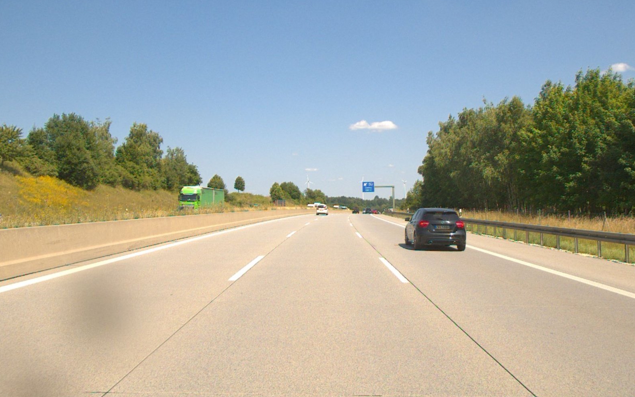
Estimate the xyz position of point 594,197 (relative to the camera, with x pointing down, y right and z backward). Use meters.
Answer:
(-0.03, 20.06, -46.48)

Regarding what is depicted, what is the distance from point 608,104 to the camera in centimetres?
4817

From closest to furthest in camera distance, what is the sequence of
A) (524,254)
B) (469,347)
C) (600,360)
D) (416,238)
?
1. (600,360)
2. (469,347)
3. (524,254)
4. (416,238)

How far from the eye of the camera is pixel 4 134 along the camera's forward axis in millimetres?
76508

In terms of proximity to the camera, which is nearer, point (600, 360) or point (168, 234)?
point (600, 360)

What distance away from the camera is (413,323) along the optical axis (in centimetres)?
845

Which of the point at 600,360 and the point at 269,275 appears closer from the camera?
the point at 600,360

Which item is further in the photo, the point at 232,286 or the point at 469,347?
the point at 232,286

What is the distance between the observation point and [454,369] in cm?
612

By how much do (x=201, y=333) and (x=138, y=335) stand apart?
2.37 ft

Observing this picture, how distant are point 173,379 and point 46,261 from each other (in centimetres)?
986

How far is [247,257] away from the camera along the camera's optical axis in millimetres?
18188

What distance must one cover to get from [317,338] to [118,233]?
1350cm

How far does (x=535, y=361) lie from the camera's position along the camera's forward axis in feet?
21.0

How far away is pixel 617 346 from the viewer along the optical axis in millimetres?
7151

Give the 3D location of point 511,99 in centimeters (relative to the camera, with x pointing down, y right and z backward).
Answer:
(-1055, 2168, -7191)

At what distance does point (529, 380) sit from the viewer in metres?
5.70

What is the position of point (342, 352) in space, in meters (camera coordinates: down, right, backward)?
(1.53, 0.26, -6.76)

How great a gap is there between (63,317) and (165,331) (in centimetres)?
178

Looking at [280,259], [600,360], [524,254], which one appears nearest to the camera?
[600,360]

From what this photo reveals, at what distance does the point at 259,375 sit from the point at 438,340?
96.6 inches

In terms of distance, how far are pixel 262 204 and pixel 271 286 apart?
167ft

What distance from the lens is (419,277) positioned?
13.9 metres
